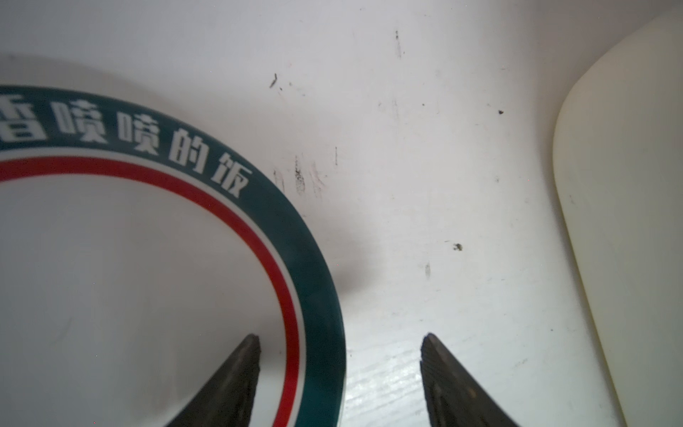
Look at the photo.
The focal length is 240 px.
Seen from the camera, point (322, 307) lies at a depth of 10.8 centimetres.
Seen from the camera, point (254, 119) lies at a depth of 10.5 centimetres.
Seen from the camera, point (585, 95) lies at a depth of 13.8 centimetres.
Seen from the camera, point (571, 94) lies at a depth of 15.0 centimetres.
